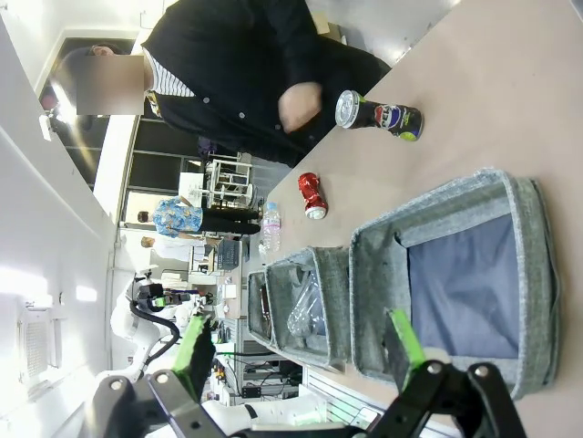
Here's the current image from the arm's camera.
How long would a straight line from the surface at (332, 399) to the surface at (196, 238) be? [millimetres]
Straight-line distance, the surface at (332, 399) to the surface at (196, 238): 4621 millimetres.
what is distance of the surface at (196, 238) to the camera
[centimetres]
Measured from the camera, the surface at (196, 238) is 519.7 centimetres away.
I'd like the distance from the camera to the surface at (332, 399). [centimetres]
The range from the camera to the surface at (332, 399) is 90.9 centimetres.
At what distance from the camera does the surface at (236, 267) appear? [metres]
Along the camera's viewing axis, the surface at (236, 267) is 2.528 metres out.
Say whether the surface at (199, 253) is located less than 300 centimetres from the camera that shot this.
no
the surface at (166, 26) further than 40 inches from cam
no
